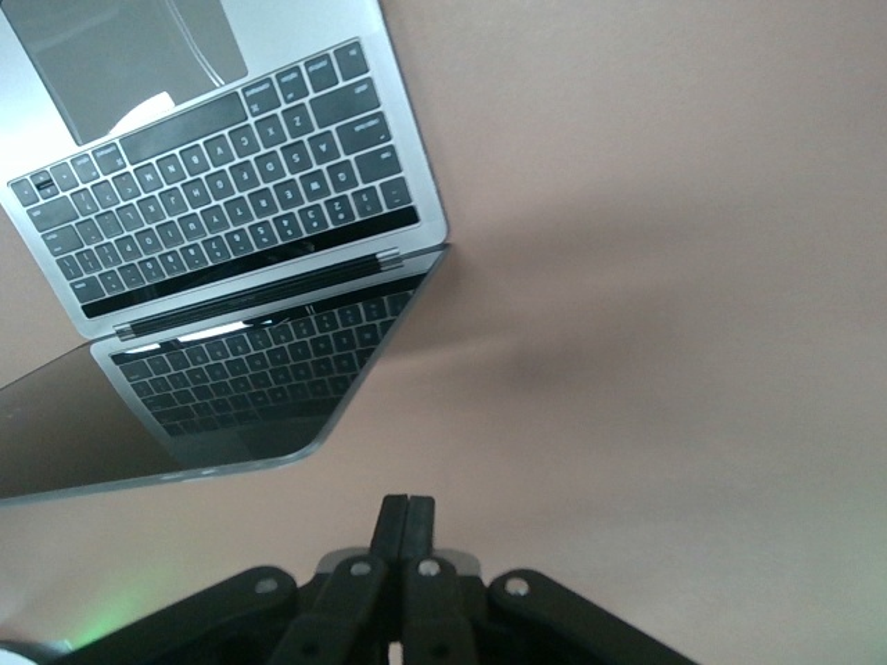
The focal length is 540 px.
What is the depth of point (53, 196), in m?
0.361
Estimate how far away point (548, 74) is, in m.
0.282
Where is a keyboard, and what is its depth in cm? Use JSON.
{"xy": [275, 172], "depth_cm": 32.4}
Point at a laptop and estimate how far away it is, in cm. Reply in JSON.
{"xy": [216, 186], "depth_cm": 33.5}
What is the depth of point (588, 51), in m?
0.274
